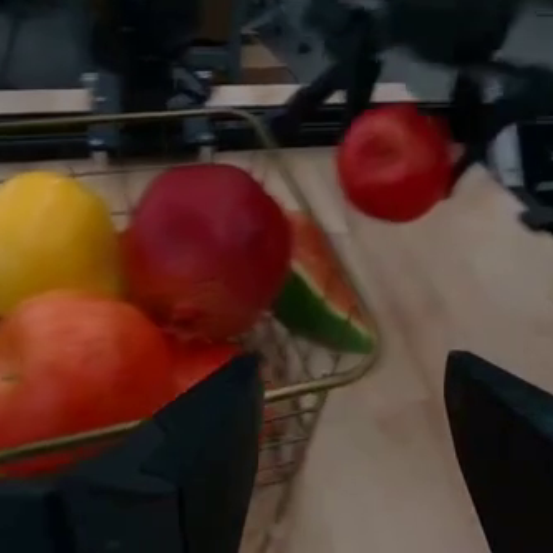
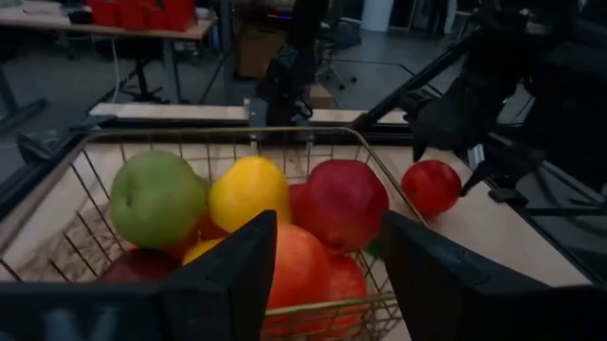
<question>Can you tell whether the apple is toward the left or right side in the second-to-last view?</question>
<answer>right</answer>
